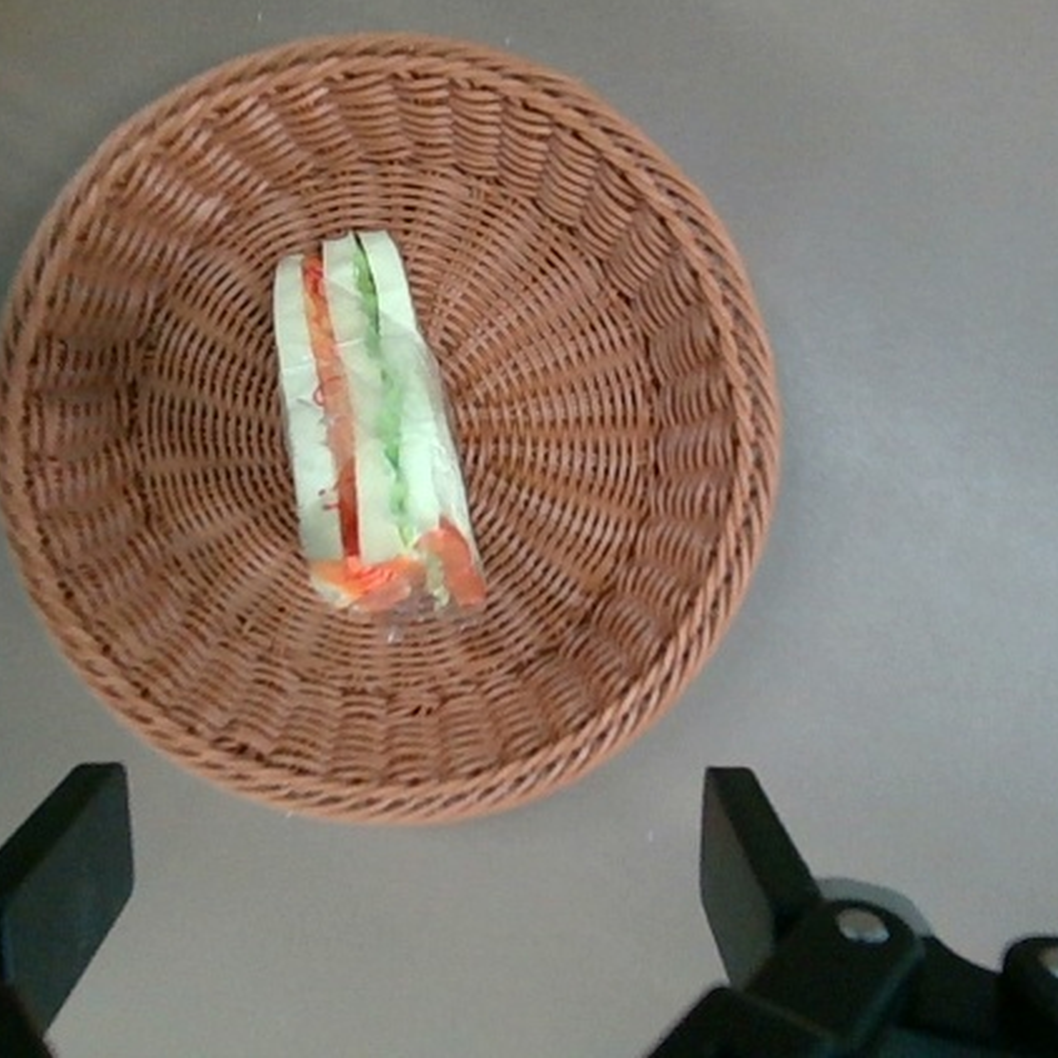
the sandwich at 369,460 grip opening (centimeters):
5.3
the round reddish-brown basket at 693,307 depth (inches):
14.1
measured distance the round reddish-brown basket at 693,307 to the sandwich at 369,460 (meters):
0.137
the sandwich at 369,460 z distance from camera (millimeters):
304
